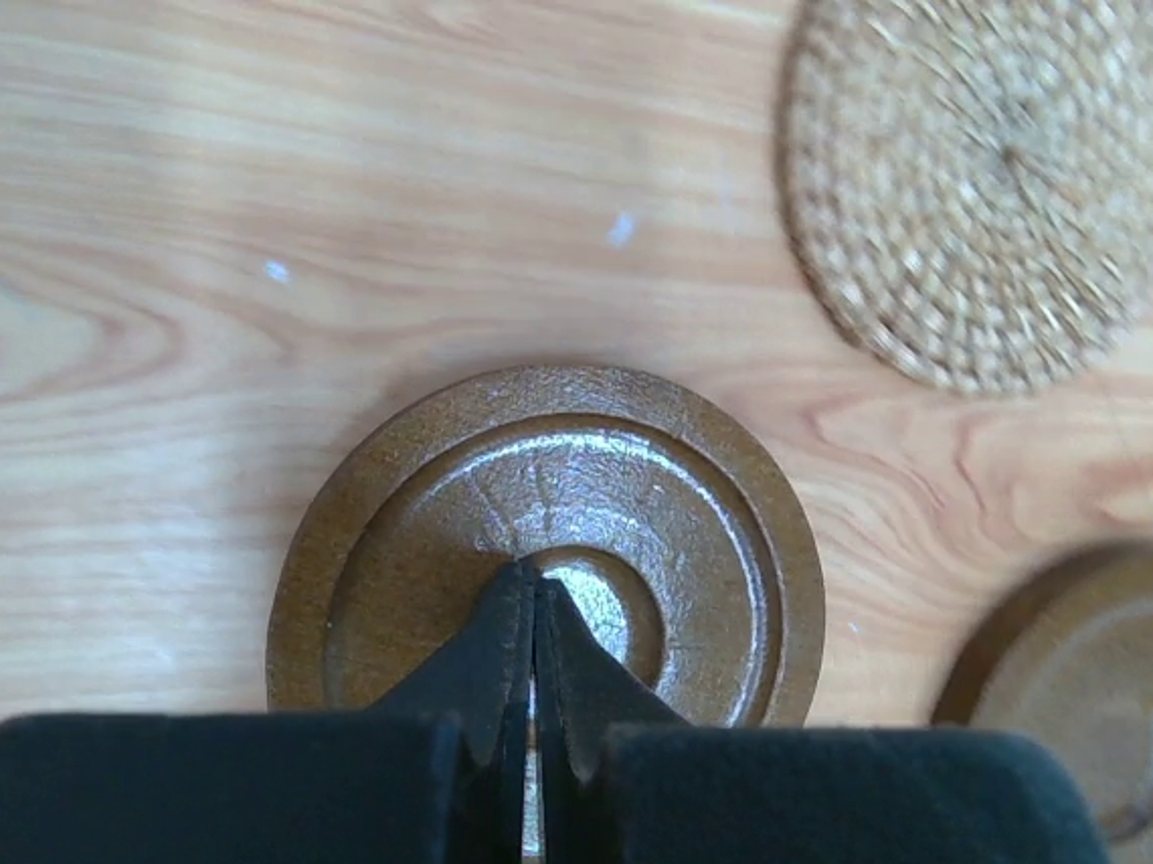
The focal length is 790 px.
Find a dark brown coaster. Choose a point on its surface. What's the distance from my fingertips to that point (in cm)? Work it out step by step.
Where the fingertips would meet: at (532, 591), depth ≈ 14.9 cm
Dark brown coaster: at (607, 474), depth ≈ 14.8 cm
Forward = object depth - fingertip depth = 14.8 - 14.9 = -0.1 cm
Right of the fingertips ≈ 1.4 cm
Down from the fingertips ≈ -2.2 cm
Total distance = √(forward² + right² + down²) = √((-0.1)² + 1.4² + (-2.2)²) = 2.6 cm
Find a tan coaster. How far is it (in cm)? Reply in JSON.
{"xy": [976, 150], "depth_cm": 16.3}
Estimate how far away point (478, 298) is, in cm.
14.6
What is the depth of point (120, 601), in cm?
13.6
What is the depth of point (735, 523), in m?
0.155
